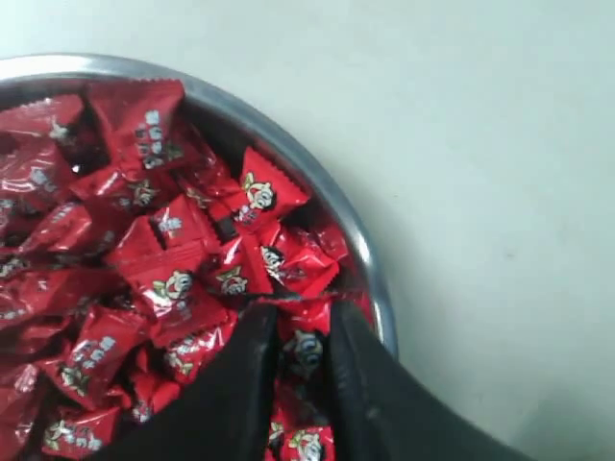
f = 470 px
What depth would a depth sensor at the camera report for the spot at pixel x=172, y=292 in centimetres?
17.5
Find the depth of the spot at pixel x=518, y=361. Use centimetres.
22.6
Please report the distance between the lens and the spot at pixel x=594, y=102. Use centimetres.
21.7
Determine whether the spot at pixel x=282, y=246 or the spot at pixel x=177, y=436 is closer to the camera.
spot at pixel x=177, y=436
Tell me the distance from the viewpoint to the spot at pixel x=106, y=283. Use centimetres.
18.5
What's the depth to the spot at pixel x=262, y=33 in centimetres?
20.5
How far are the spot at pixel x=106, y=283 and the spot at pixel x=518, y=361 from each other in centimetres?
18.7
